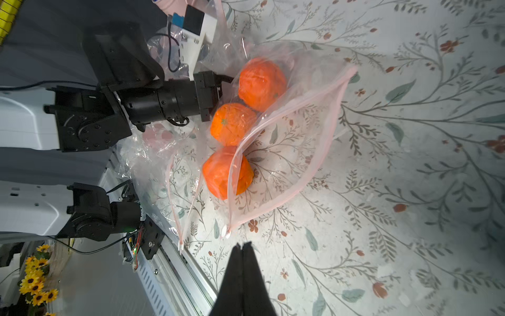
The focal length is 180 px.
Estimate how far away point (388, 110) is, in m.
0.208
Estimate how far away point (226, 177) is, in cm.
23.4
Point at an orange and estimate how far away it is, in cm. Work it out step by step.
Pixel: (262, 80)
Opposite edges: (242, 99), (278, 66)
Size in the image = sqrt((278 - 242)^2 + (99 - 66)^2) = 49 px
Physical size: about 6.7 cm
Distance = focal length * physical size / size in the image = 180 * 6.7 / 49 = 24.6 cm
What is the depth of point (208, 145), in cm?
35.9
